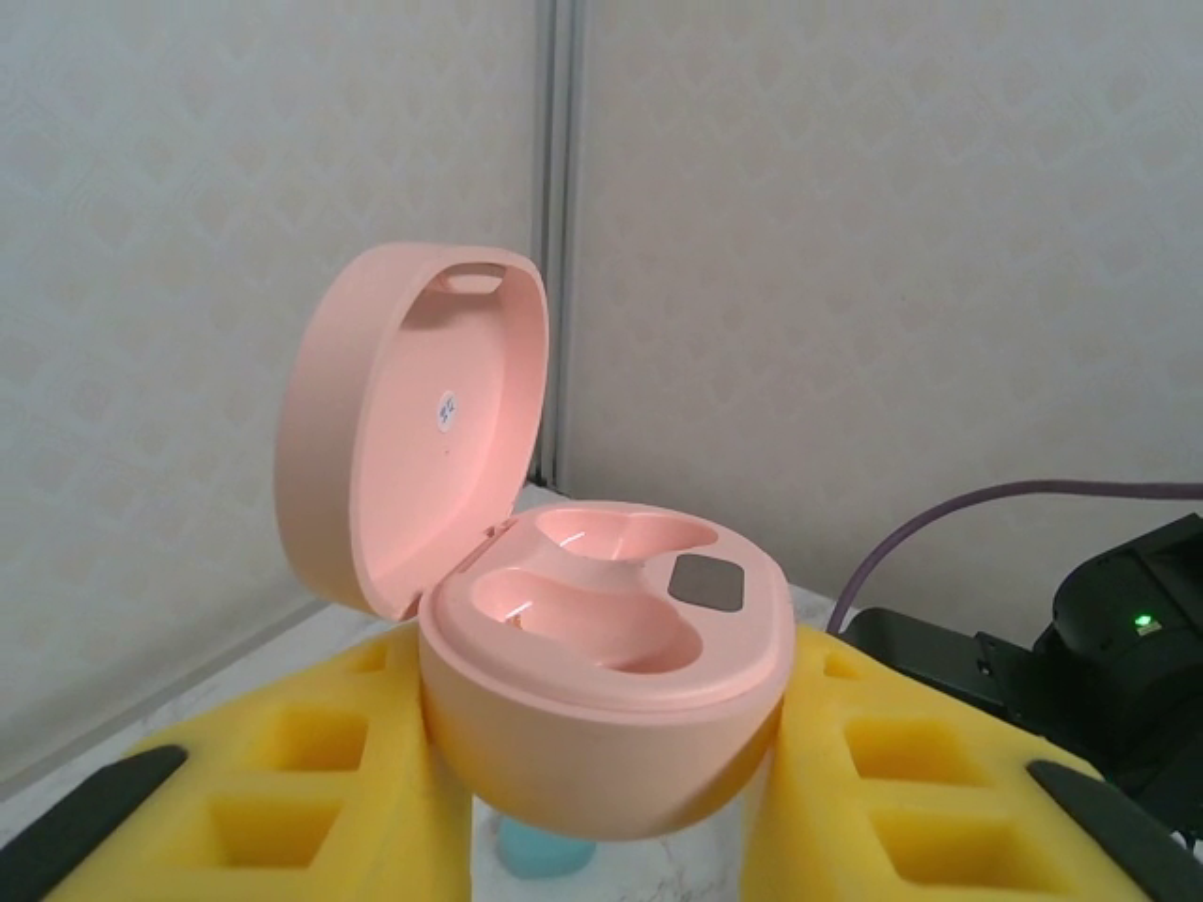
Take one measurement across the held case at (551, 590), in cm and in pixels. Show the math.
Real size: about 5.8 cm
Edges: (320, 305), (724, 802)
Size in the image = sqrt((724 - 320)^2 + (802 - 305)^2) = 640 px
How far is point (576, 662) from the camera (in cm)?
6.5
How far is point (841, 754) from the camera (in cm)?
6.0
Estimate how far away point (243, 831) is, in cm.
5.6
